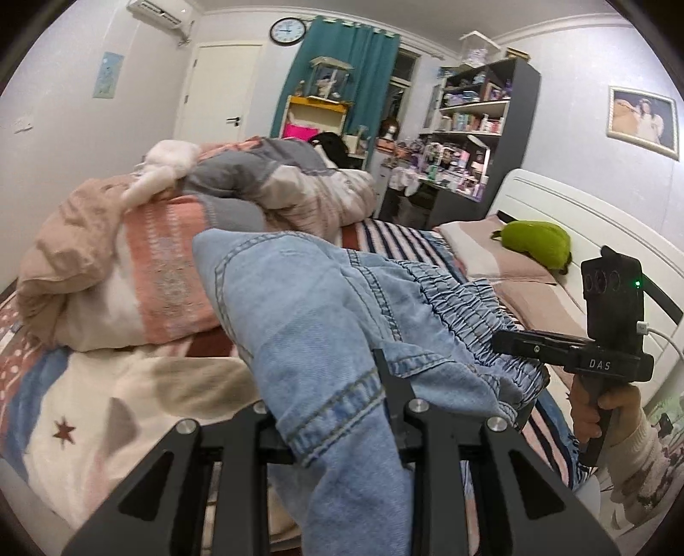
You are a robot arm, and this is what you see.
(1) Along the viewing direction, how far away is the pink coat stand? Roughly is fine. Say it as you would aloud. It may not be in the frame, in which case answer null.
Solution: null
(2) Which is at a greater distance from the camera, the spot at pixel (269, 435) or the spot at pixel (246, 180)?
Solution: The spot at pixel (246, 180).
